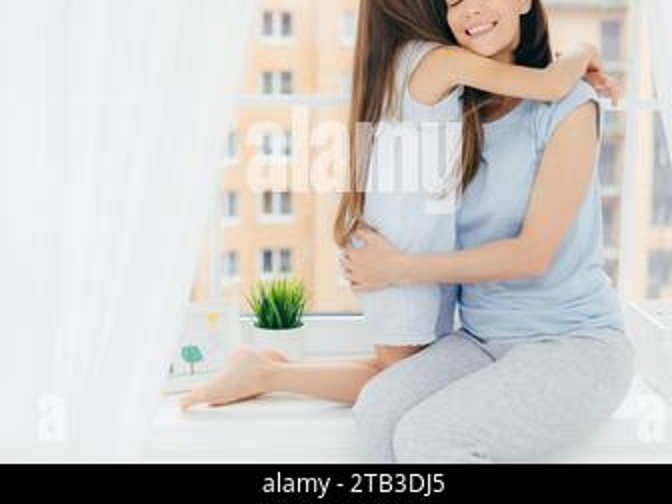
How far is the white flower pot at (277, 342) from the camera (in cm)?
196.6
